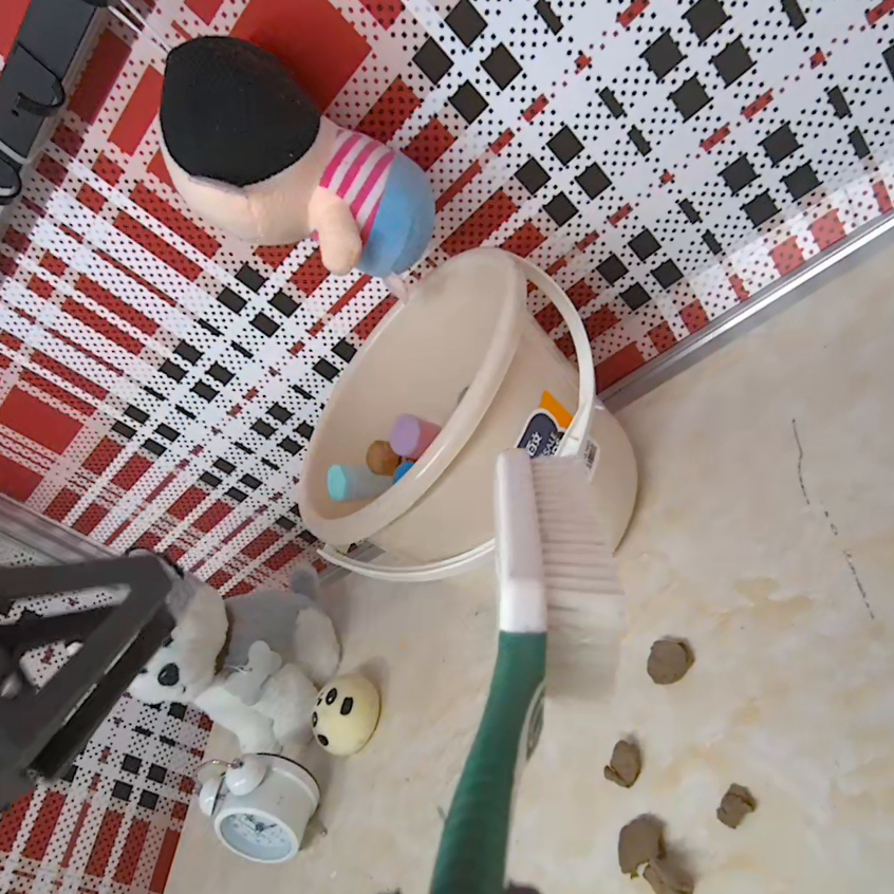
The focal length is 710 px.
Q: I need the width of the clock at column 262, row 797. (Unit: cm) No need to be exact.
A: 10 centimeters.
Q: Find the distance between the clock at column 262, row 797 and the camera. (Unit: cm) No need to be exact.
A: 59 centimeters.
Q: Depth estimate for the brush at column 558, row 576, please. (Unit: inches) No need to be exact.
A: 6 inches.
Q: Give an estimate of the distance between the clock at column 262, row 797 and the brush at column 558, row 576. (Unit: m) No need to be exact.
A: 0.50 meters.
